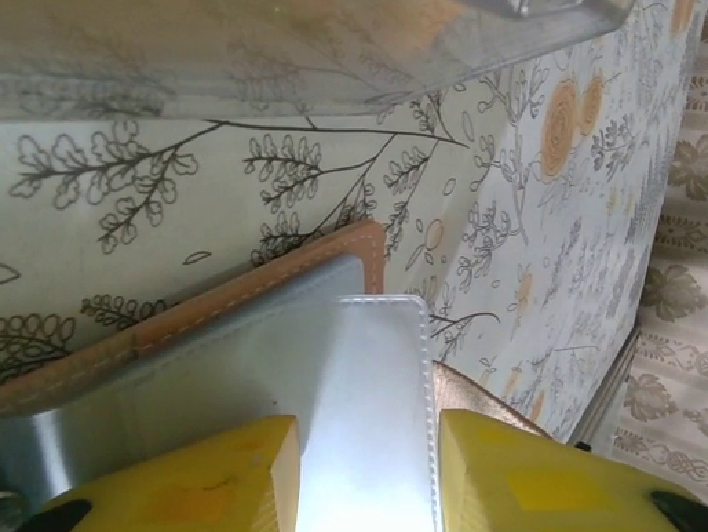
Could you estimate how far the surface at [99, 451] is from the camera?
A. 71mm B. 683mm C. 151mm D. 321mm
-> A
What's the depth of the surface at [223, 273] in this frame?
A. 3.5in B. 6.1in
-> A
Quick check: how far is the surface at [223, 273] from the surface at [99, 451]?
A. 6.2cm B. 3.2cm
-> B
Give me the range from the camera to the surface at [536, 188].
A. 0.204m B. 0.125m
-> A
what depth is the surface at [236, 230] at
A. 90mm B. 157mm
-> A
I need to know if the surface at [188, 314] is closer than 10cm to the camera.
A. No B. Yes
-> B
